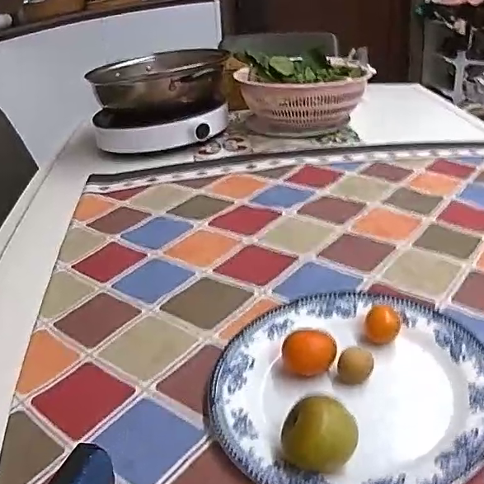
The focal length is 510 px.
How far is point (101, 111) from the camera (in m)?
0.840
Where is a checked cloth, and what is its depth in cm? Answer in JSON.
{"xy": [224, 246], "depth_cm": 55.4}
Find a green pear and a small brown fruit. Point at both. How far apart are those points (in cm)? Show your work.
Green pear: at (319, 434), depth ≈ 29.4 cm
Small brown fruit: at (354, 364), depth ≈ 37.2 cm
Gap across the image ≈ 4.4 cm
Depth gap = 37.2 - 29.4 = 7.8 cm
Total distance = √(gap across the image² + depth gap²) = √(4.4² + 7.8²) = 9.0 cm
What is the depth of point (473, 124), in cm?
93.4
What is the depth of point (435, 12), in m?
1.935
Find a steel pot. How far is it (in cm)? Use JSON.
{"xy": [152, 85], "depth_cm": 73.3}
